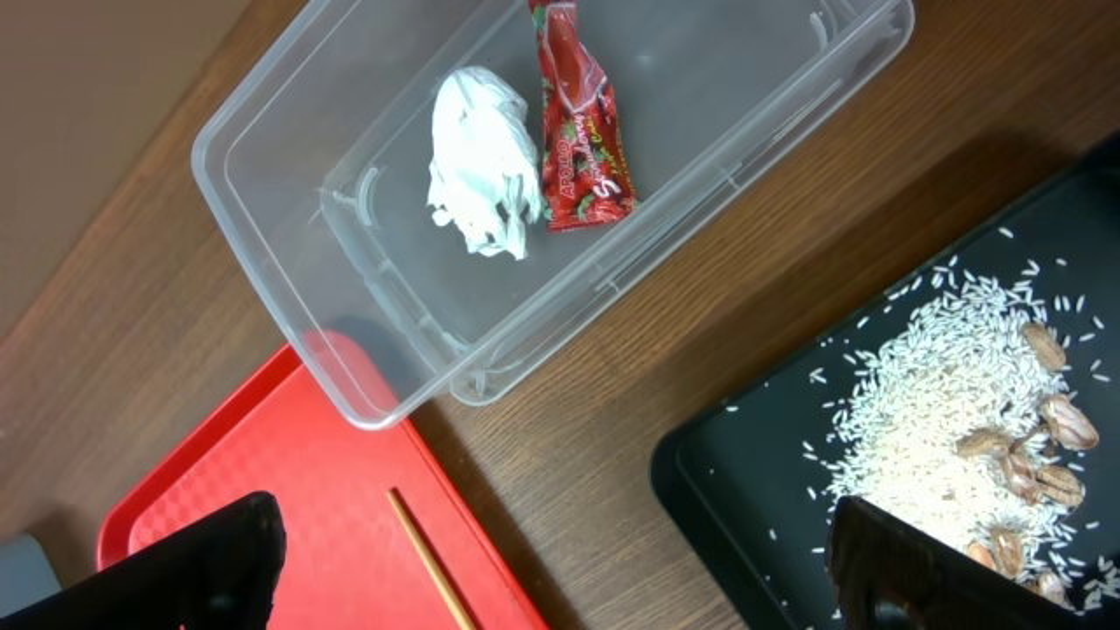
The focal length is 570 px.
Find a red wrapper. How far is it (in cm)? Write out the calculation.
Position in the image: (578, 123)
Edge pixels: (543, 116), (614, 105)
Size in pixels = sqrt((614 - 543)**2 + (116 - 105)**2) = 72 px
Real size ~ 4.0 cm
Distance = focal length * real size / size in pixels = 570 * 4.0 / 72 = 31.7 cm
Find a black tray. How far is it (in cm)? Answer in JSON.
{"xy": [753, 527], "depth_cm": 30.2}
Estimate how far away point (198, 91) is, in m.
0.424
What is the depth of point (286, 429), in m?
0.392
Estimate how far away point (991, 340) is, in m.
0.268
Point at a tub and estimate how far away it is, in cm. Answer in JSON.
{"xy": [335, 333], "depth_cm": 28.6}
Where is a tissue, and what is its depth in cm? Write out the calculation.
Position in the image: (482, 167)
Edge pixels: (482, 254), (493, 72)
Size in pixels = sqrt((493 - 482)**2 + (254 - 72)**2) = 182 px
Real size ~ 10.2 cm
Distance = focal length * real size / size in pixels = 570 * 10.2 / 182 = 31.9 cm
